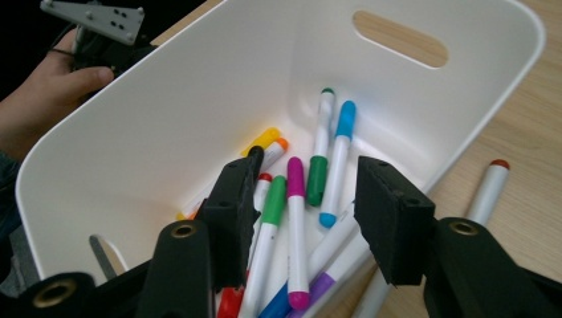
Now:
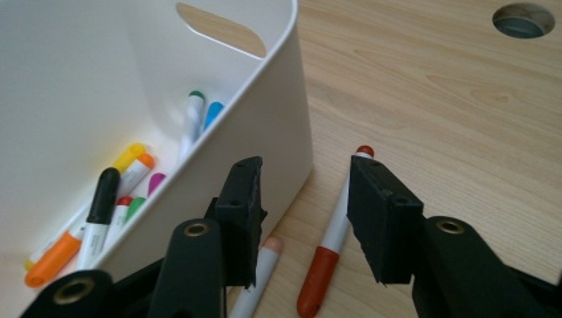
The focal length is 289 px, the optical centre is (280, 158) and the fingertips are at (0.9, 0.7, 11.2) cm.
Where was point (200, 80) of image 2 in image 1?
[336, 79]
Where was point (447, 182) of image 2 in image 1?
out of view
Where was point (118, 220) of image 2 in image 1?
[262, 192]
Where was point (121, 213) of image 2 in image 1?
[264, 187]
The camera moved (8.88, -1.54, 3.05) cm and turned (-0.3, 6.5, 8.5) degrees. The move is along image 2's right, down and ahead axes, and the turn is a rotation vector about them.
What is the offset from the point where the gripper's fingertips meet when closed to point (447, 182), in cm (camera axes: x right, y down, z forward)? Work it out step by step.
In image 1: out of view, so can't triangulate
Depth by eye ~ 21.9 cm
Right of the camera = (x - centre x) * depth / focal length = (447 - 280) * 21.9 / 289 = 12.7 cm
Down from the camera = (y - centre y) * depth / focal length = (182 - 158) * 21.9 / 289 = 1.8 cm
Offset = (right, down, depth) - fingertips = (12.7, 1.8, 21.9) - (0.9, 0.7, 11.2) = (11.8, 1.1, 10.7) cm
Between the fingers? no
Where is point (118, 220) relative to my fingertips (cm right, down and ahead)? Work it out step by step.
In image 1: (262, 192)
Lens distortion: small
Without the rotation = (262, 192) rotated by (0.3, -6.5, -8.5) degrees = (234, 196)
Disparity in x = 234 - 118 = 116 px
Pixels from centre = 234 - 280 = -46 px
Depth = (focal length * move right - pixels from centre * move ahead) / disparity = (289 * 8.88 - (-46) * 3.05) / 116 = (2566.32 - (-140.3)) / 116 = 2706.62 / 116 = 23.3 cm
Right of the camera = (x - centre x) * depth / focal length = (118 - 280) * 23.3 / 289 = -13.1 cm
Down from the camera = (y - centre y) * depth / focal length = (220 - 158) * 23.3 / 289 = 5.0 cm
Offset = (right, down, depth) - fingertips = (-13.1, 5.0, 23.3) - (0.9, 0.7, 11.2) = (-14.0, 4.3, 12.1) cm
Between the fingers? no
